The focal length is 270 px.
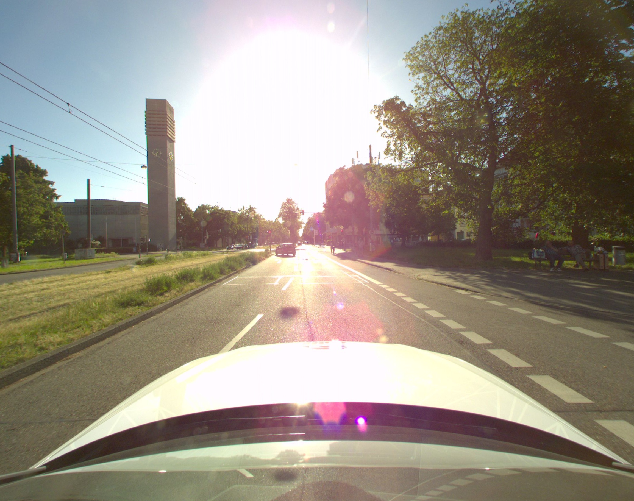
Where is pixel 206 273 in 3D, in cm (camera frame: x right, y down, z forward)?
(-454, 94, 1106)

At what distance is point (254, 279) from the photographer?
1093 centimetres

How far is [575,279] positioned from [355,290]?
7066mm

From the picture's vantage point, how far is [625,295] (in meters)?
6.52

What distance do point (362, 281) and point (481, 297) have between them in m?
4.06

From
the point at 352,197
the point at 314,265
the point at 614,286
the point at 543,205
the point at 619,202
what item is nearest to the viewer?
the point at 614,286

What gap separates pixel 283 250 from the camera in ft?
99.6

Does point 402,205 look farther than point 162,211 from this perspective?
No

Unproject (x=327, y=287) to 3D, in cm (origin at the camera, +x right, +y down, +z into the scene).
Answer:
(33, 118, 877)

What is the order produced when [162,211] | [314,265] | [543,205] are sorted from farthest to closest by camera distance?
1. [162,211]
2. [543,205]
3. [314,265]

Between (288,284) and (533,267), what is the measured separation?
10.3m

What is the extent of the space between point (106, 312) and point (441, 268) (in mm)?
12697

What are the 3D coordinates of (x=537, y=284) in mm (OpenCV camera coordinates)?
(6703, 1026, 8071)

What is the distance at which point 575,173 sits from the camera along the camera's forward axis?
42.1 feet

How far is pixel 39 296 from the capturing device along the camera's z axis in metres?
7.49

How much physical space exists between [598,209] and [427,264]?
7505mm

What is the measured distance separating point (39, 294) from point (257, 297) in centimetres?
668

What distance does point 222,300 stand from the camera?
7.13 metres

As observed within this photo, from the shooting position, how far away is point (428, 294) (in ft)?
24.0

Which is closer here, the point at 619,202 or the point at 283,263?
the point at 619,202

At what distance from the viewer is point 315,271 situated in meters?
13.8

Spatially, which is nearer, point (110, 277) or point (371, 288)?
point (371, 288)

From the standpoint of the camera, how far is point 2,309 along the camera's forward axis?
6.27m
